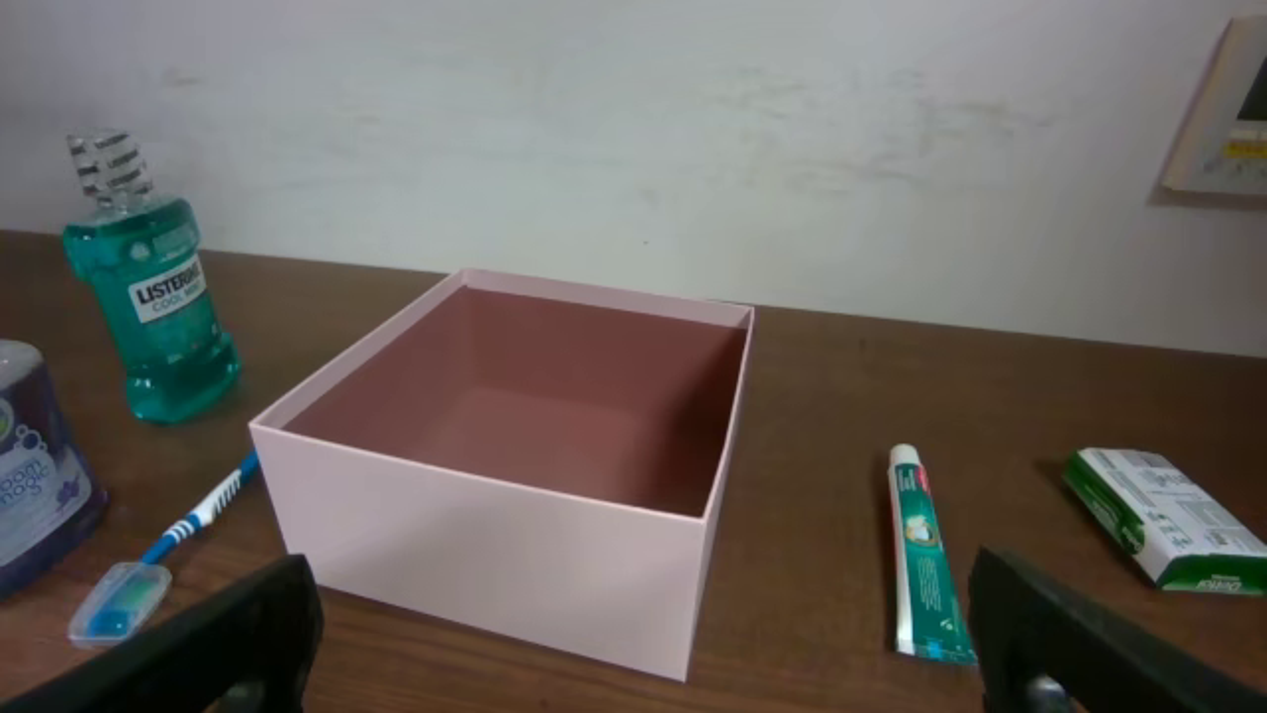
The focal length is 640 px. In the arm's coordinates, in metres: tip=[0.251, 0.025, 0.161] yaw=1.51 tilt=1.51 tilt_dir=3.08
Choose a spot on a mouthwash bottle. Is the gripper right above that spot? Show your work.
Mouthwash bottle: pixel (149, 298)
Going straight down, the gripper lands: below the picture
Offset right in the picture ≈ -0.286 m
Offset up in the picture ≈ 0.280 m
Picture right, in the arm's axes = (cos(yaw), sin(yaw)) = (cos(1.51), sin(1.51)) = (0.061, 0.998)
Picture up, in the arm's axes = (-sin(yaw), cos(yaw)) = (-0.998, 0.061)
Move = offset right × picture right + offset up × picture up = -0.286 × (0.061, 0.998) + 0.280 × (-0.998, 0.061) = (-0.297, -0.268) m
Target = tip + move = (0.251, 0.025) + (-0.297, -0.268) = (-0.046, -0.243) m
Distance to move = √((-0.297)² + (-0.268)²) = 0.400 m
Lined up (within 0.02 m)? 0.400 ≥ 0.02, so no
